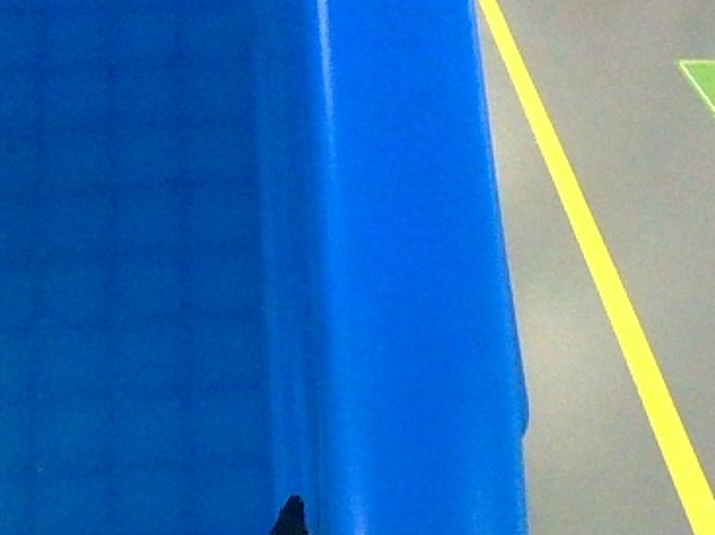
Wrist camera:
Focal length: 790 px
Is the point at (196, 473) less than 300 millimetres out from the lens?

Yep

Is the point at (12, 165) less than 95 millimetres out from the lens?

Nope

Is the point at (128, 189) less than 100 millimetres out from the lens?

Nope

